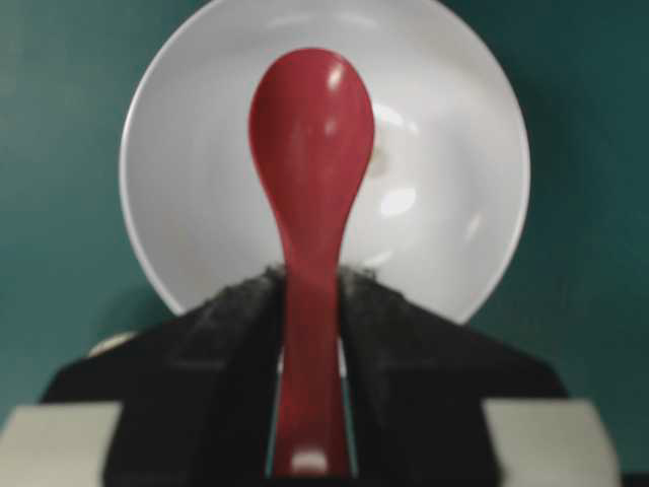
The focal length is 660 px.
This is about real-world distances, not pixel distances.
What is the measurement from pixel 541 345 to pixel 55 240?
239mm

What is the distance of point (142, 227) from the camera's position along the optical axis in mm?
255

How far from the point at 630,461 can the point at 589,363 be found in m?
0.052

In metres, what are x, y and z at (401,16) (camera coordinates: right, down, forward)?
(0.031, -0.090, 0.252)

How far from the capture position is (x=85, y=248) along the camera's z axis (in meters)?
0.321

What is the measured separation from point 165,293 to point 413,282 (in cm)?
10.3

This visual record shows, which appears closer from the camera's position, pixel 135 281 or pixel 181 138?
pixel 181 138

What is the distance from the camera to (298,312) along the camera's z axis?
0.160m

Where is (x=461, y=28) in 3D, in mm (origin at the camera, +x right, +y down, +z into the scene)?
(51, -81, 237)

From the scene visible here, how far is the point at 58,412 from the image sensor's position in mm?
76

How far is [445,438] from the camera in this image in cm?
7.4

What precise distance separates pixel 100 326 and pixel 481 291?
18.7 centimetres

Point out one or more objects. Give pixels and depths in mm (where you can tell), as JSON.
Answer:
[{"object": "bowl", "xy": [456, 183], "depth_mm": 280}, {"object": "spoon", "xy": [309, 162]}]

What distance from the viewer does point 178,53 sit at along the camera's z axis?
9.71 inches

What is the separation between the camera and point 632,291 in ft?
0.999

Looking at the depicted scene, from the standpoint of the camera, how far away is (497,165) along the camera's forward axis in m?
0.258

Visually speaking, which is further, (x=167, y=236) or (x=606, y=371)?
(x=606, y=371)
